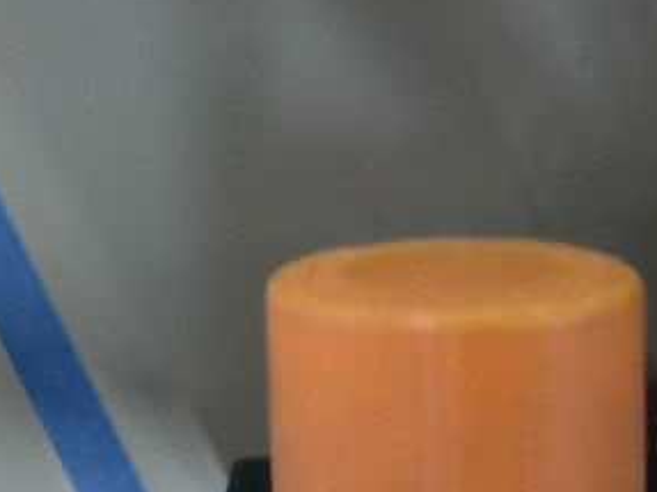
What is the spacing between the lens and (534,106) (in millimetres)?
182

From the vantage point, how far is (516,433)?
120 mm

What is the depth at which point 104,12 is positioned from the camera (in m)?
0.179

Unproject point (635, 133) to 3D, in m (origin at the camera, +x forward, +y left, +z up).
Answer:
(0.183, -0.053, 0.019)

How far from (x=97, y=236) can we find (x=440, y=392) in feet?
0.288

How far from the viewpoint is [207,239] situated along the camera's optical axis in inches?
7.36

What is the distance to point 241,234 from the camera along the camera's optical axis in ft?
0.613

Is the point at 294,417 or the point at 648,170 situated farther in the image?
the point at 648,170

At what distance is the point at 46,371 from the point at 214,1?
0.072m

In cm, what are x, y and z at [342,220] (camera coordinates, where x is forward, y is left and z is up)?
(18.6, -0.2, 0.4)

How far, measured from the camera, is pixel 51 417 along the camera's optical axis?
19.4cm

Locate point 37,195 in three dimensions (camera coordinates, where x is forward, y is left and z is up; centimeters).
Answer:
(18.6, 5.0, 0.9)

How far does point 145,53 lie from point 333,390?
81 mm

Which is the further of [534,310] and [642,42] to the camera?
[642,42]

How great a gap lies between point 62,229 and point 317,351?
77 millimetres

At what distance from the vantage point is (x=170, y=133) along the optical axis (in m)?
0.183

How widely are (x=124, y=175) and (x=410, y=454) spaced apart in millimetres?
85

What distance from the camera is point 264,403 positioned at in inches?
7.62

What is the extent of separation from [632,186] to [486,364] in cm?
7.9

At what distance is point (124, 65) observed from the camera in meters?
0.181

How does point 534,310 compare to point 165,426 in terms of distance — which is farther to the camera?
point 165,426
